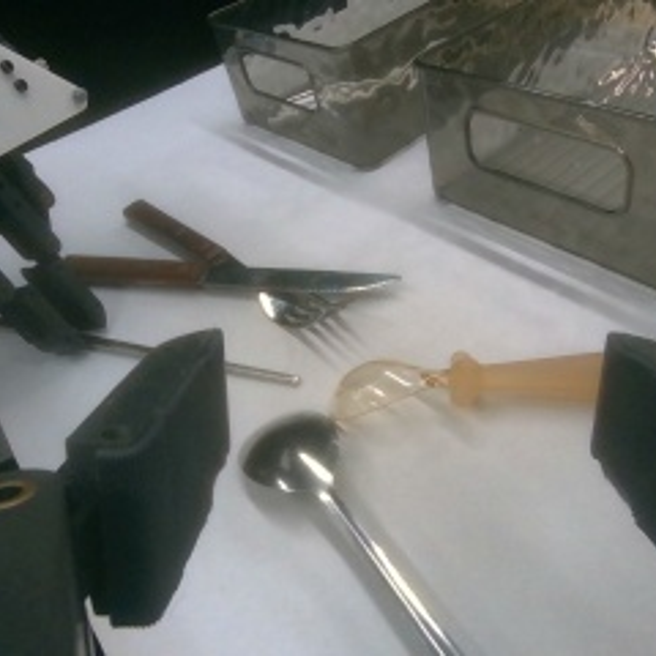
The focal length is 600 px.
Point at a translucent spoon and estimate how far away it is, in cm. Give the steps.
Pixel: (553, 378)
Edges: (463, 353), (467, 405)
Apparent size = √((467 − 463)² + (405 − 353)²) = 52 px
Real size ≈ 2.0 cm
Distance = focal length × real size ÷ apparent size = 600 × 2.0 ÷ 52 = 23.1 cm
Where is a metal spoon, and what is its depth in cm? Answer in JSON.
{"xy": [291, 457], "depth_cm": 21.4}
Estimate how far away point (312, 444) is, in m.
0.22
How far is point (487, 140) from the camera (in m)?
0.33
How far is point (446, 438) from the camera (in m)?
0.22
